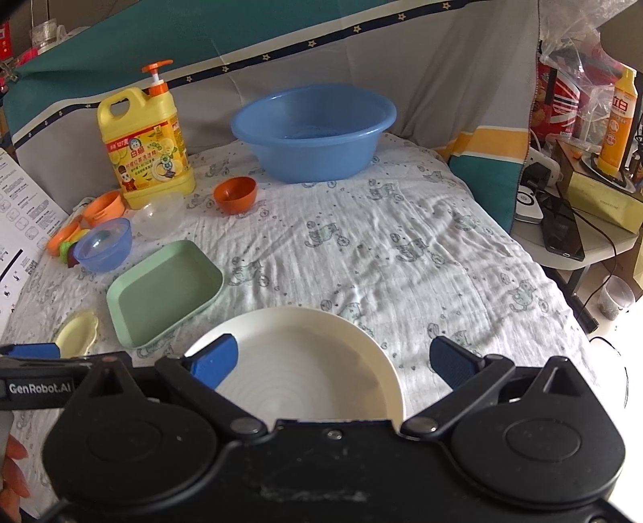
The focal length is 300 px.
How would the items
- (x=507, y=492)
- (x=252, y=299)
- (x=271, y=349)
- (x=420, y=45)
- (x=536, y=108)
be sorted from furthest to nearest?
(x=536, y=108)
(x=420, y=45)
(x=252, y=299)
(x=271, y=349)
(x=507, y=492)

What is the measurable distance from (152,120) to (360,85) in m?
0.395

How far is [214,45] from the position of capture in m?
0.424

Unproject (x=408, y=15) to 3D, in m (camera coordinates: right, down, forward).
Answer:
(0.142, -0.468, 0.400)

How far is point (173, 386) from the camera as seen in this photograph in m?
0.068

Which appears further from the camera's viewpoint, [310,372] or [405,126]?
[405,126]

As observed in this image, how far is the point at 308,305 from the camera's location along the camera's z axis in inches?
11.09

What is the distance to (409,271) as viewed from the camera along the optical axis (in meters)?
0.301

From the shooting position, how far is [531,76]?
32.0 cm

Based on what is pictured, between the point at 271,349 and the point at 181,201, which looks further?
the point at 181,201

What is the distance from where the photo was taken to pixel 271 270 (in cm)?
32.2

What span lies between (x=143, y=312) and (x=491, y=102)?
2.022 ft

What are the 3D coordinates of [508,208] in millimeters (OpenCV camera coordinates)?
(281, -91, 416)

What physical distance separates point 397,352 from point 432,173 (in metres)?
0.335

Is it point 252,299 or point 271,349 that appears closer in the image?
point 271,349

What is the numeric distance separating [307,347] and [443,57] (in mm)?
572

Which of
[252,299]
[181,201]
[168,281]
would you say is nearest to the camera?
[252,299]

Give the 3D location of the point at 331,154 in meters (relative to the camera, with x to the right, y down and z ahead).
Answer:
(-0.003, -0.154, 0.395)

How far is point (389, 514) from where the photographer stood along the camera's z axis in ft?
0.113

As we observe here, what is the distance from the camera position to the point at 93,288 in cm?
32.4

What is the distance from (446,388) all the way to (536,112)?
2.413ft

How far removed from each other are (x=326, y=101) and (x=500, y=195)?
1.206 feet

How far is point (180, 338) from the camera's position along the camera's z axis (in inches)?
10.31
